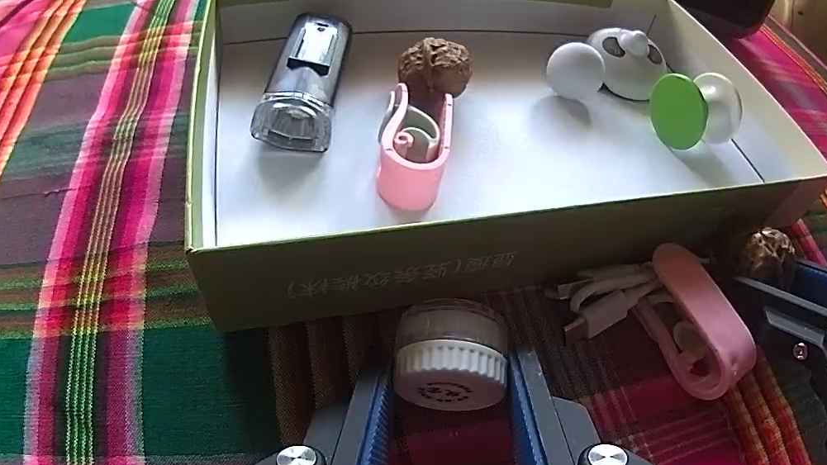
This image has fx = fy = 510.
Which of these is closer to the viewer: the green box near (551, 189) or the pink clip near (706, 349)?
the pink clip
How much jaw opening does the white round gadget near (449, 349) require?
0.025 metres
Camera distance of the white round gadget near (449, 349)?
0.109 metres
